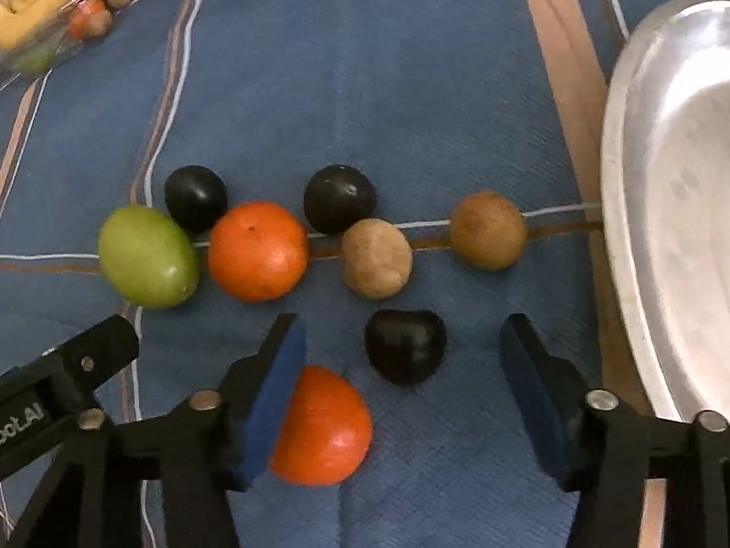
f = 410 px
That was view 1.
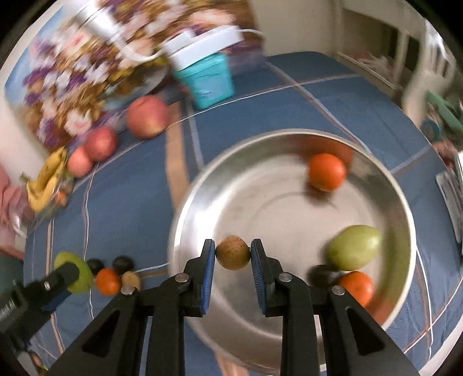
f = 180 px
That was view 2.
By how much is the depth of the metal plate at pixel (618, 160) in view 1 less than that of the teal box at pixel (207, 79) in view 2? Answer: 4.7 inches
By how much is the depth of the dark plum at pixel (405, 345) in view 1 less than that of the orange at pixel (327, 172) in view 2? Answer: 1.0 inches
